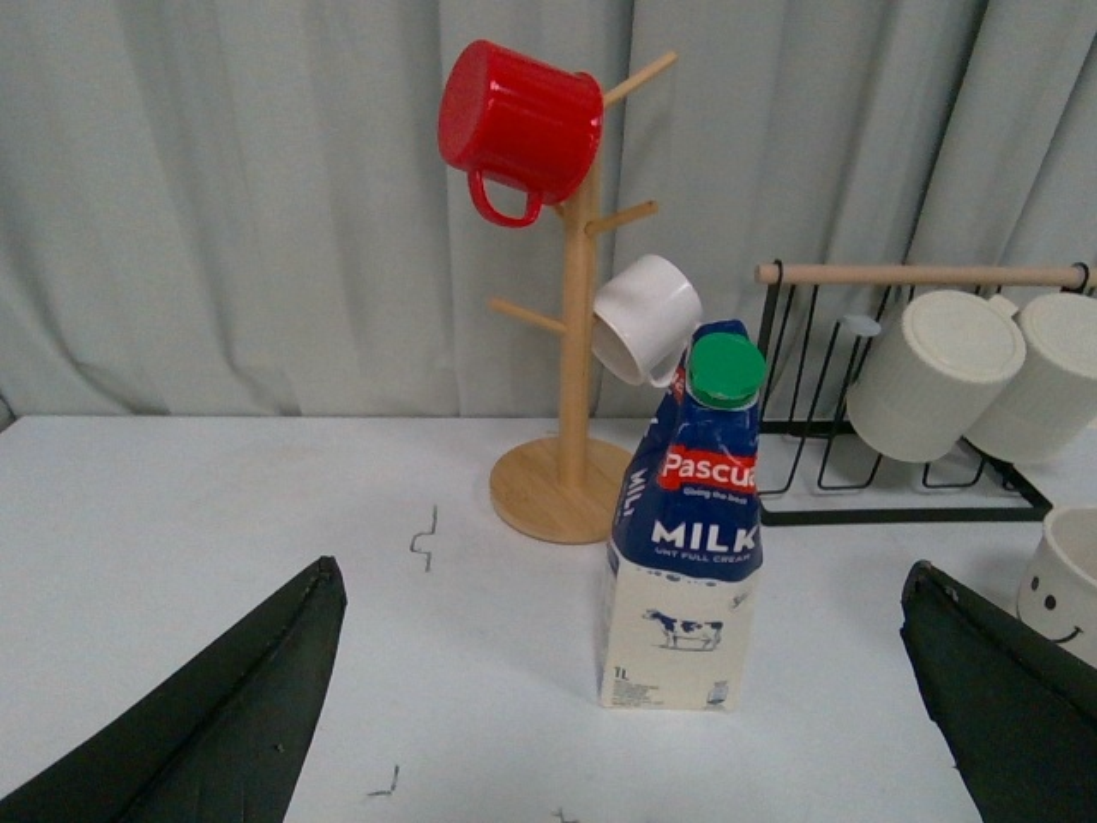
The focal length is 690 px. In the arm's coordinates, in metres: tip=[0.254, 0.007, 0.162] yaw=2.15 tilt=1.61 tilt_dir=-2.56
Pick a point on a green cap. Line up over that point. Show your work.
Green cap: at (725, 360)
Spot straight below the gripper: below the image
Offset right in the image ≈ 0.065 m
Offset up in the image ≈ 0.176 m
Image right, in the arm's axes = (cos(yaw), sin(yaw)) = (cos(2.15), sin(2.15)) = (-0.547, 0.837)
Image up, in the arm's axes = (-sin(yaw), cos(yaw)) = (-0.837, -0.547)
Move = offset right * image right + offset up * image up = 0.065 * (-0.547, 0.837) + 0.176 * (-0.837, -0.547) = (-0.183, -0.042) m
Target = tip + move = (0.254, 0.007) + (-0.183, -0.042) = (0.071, -0.035) m
Length of the move = sqrt((-0.183)^2 + (-0.042)^2) = 0.188 m
Already lined up (within 0.02 m)? 0.188 >= 0.02, so no
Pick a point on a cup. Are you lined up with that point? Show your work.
Cup: at (520, 119)
Spot straight below the gripper: below the image
Offset right in the image ≈ -0.024 m
Offset up in the image ≈ 0.299 m
Image right, in the arm's axes = (cos(yaw), sin(yaw)) = (cos(2.15), sin(2.15)) = (-0.547, 0.837)
Image up, in the arm's axes = (-sin(yaw), cos(yaw)) = (-0.837, -0.547)
Move = offset right * image right + offset up * image up = -0.024 * (-0.547, 0.837) + 0.299 * (-0.837, -0.547) = (-0.237, -0.184) m
Target = tip + move = (0.254, 0.007) + (-0.237, -0.184) = (0.017, -0.177) m
Length of the move = sqrt((-0.237)^2 + (-0.184)^2) = 0.300 m
Lined up (within 0.02 m)? 0.300 >= 0.02, so no
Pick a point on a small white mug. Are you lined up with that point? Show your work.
Small white mug: at (938, 367)
Spot straight below the gripper: below the image
Offset right in the image ≈ 0.231 m
Offset up in the image ≈ 0.300 m
Image right, in the arm's axes = (cos(yaw), sin(yaw)) = (cos(2.15), sin(2.15)) = (-0.547, 0.837)
Image up, in the arm's axes = (-sin(yaw), cos(yaw)) = (-0.837, -0.547)
Move = offset right * image right + offset up * image up = 0.231 * (-0.547, 0.837) + 0.300 * (-0.837, -0.547) = (-0.377, 0.029) m
Target = tip + move = (0.254, 0.007) + (-0.377, 0.029) = (-0.123, 0.036) m
Length of the move = sqrt((-0.377)^2 + 0.029^2) = 0.378 m
Lined up (within 0.02 m)? 0.378 >= 0.02, so no
